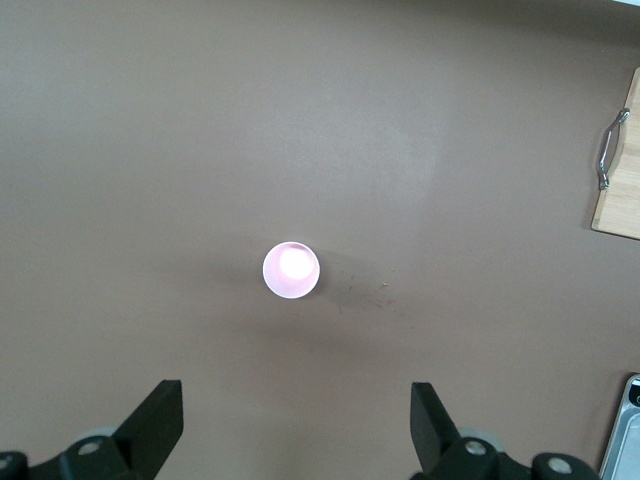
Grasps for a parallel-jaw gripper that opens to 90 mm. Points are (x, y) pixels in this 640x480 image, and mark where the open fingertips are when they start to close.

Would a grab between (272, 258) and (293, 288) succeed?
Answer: No

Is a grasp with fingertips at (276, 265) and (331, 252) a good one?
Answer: No

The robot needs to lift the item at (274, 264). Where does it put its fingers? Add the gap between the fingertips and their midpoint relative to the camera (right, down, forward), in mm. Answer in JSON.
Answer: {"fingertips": [[262, 263], [317, 286]], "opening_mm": 90, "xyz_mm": [-50, 46, 585]}

